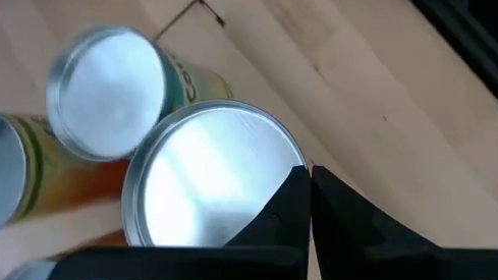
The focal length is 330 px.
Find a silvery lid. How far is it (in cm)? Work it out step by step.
Pixel: (105, 93)
Edges: (62, 142), (150, 41)
Apparent size = √((150 − 62)² + (142 − 41)²) = 134 px
Real size ≈ 6.7 cm
Distance = focal length × real size ÷ apparent size = 330 × 6.7 ÷ 134 = 16.5 cm
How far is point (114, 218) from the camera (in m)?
0.313
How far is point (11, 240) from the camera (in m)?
0.336
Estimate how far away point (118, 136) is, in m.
0.161
